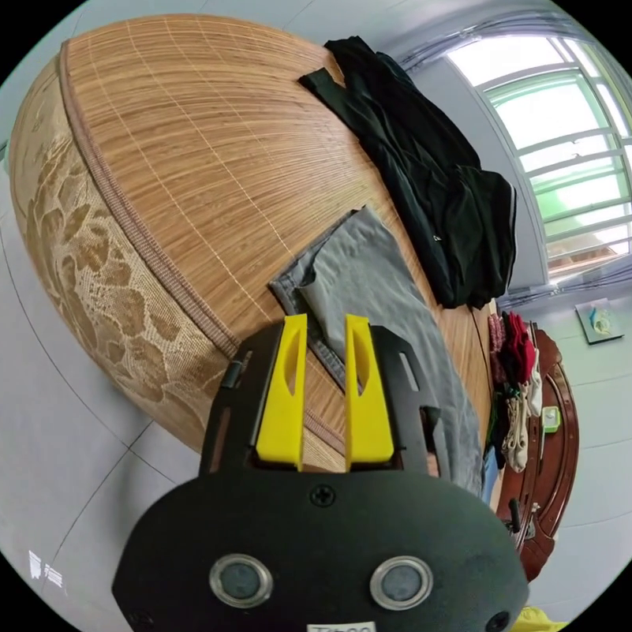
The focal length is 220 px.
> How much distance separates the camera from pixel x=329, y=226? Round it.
14in.
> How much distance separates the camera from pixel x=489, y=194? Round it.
26in.
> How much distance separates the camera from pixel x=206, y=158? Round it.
9in.
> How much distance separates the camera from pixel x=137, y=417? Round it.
25in.
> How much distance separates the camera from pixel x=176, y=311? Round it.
7in.
